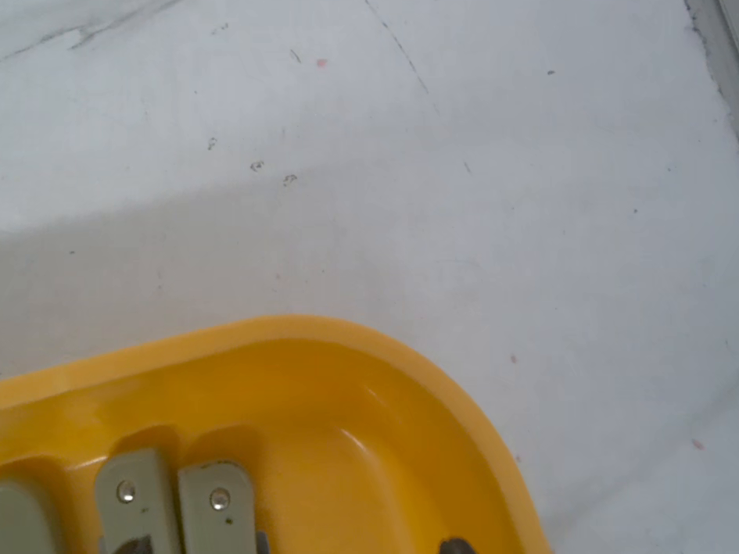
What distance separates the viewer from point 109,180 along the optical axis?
17.3cm

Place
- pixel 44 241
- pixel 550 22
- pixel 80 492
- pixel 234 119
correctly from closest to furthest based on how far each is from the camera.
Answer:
pixel 80 492 < pixel 44 241 < pixel 234 119 < pixel 550 22

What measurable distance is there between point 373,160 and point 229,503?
11.8 cm

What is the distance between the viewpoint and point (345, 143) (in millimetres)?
194

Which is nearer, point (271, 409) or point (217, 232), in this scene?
point (271, 409)

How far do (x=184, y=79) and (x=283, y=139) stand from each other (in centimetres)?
4.3

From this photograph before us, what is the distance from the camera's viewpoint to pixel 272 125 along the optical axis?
191mm

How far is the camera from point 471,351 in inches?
7.19

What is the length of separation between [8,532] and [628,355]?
0.198 metres

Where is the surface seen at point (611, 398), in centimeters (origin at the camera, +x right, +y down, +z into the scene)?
(7.8, 3.7, 18.9)

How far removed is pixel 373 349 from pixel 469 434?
0.025m

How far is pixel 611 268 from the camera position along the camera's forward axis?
0.662 ft

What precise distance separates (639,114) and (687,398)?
0.102 m

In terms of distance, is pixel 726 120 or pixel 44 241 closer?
pixel 44 241

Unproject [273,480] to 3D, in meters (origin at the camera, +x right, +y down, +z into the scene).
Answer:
(-0.030, 0.056, 0.155)

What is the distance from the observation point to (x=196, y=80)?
0.190 m

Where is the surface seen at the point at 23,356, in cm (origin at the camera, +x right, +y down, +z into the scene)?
(-11.1, 2.4, 15.4)

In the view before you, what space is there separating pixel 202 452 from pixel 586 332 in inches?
5.24

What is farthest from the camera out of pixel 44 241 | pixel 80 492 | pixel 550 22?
pixel 550 22

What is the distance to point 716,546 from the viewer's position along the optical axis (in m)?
0.184

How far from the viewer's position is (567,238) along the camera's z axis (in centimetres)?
20.1

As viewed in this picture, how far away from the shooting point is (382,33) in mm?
210
